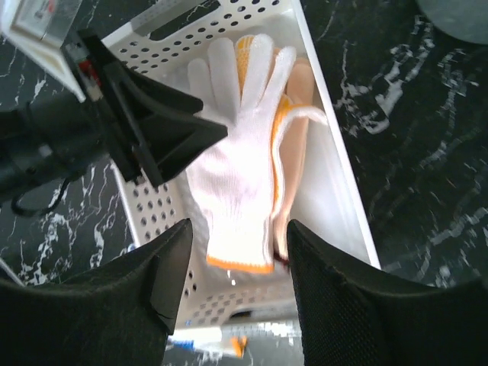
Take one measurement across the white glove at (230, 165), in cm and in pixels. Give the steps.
True span: about 20.3 cm
Endpoints: (220, 267), (241, 65)
Span in pixels = sqrt((241 - 220)^2 + (267 - 65)^2) = 203 px
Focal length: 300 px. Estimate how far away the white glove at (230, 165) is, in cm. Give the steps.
Distance = focal length * true span / span in pixels = 300 * 20.3 / 203 = 30.0 cm
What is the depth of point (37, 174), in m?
0.209
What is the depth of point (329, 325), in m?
0.083
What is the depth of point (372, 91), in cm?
27.8
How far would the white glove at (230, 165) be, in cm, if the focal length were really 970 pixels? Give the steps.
Distance = focal length * true span / span in pixels = 970 * 20.3 / 203 = 97.0 cm
